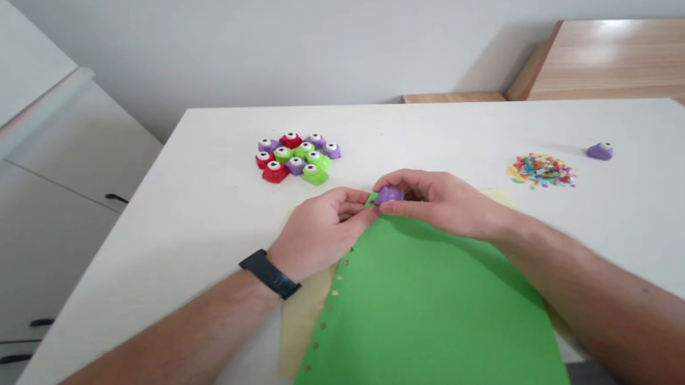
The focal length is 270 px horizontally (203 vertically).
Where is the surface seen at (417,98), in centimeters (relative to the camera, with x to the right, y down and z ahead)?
(29.0, -48.1, 98.2)

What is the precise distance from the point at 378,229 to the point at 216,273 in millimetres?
180

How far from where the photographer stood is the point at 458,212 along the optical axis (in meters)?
0.239

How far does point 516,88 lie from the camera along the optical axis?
2.905ft

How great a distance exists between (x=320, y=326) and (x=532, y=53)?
113.1 centimetres

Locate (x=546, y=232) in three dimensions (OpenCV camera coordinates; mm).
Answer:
(176, 46, 221)

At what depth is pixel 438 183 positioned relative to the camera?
0.853ft

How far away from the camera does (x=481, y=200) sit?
0.245m

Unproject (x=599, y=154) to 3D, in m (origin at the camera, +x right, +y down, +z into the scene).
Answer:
(0.408, -0.079, 0.382)

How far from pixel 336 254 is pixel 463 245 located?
0.154 m

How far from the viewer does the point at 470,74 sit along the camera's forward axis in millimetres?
890

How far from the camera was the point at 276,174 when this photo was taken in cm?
38.6

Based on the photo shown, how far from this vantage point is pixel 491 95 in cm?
99.6

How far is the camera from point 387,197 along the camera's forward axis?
0.299 m

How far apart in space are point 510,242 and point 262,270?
22.0cm

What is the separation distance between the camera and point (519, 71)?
84.4cm

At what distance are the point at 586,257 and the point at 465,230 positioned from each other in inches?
3.93

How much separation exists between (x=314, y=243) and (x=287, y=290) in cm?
5.7
